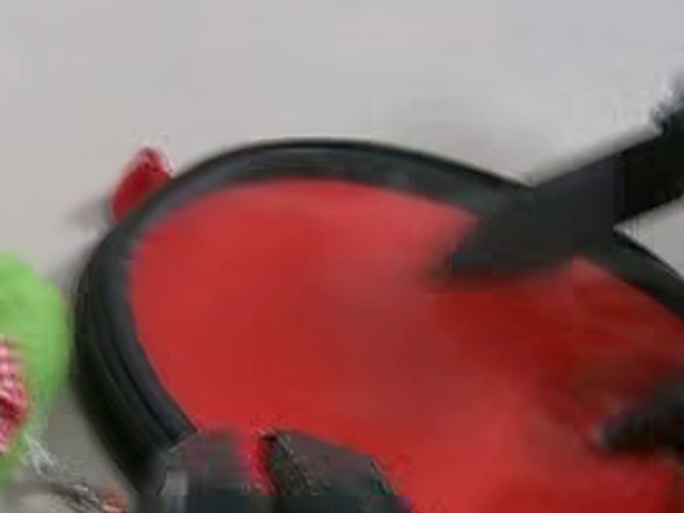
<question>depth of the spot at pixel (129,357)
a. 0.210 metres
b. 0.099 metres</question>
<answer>a. 0.210 metres</answer>
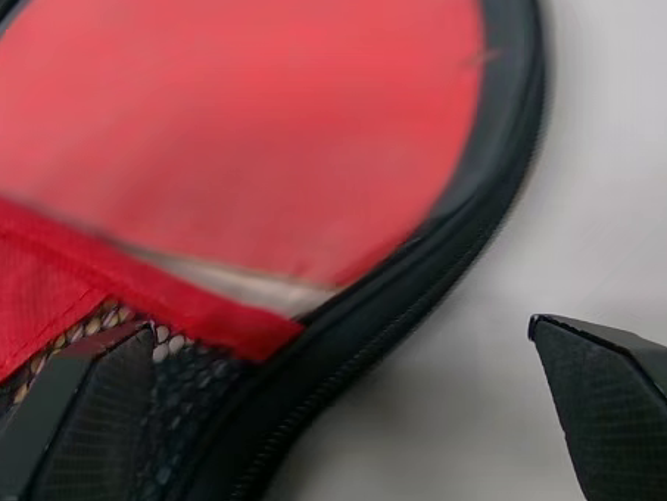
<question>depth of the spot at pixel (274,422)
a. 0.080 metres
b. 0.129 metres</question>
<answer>b. 0.129 metres</answer>
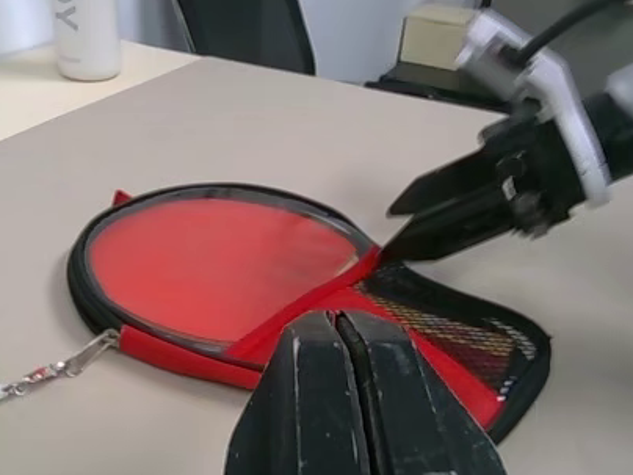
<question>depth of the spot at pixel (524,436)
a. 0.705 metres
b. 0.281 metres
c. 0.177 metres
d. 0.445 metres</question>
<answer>b. 0.281 metres</answer>
